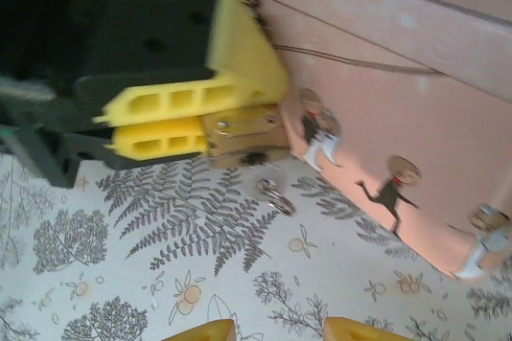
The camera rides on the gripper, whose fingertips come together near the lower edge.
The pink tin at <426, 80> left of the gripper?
Nope
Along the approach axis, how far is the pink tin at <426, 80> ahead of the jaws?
About 4.1 cm, forward only.
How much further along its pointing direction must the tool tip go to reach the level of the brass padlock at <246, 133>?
5.8 cm along the approach axis.
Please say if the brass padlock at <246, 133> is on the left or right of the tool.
Left.
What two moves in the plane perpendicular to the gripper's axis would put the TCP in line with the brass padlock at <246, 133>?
Shift 1.1 cm left and 3.6 cm up.
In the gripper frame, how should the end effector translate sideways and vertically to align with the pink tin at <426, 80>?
Move 4.2 cm right and 5.6 cm up.
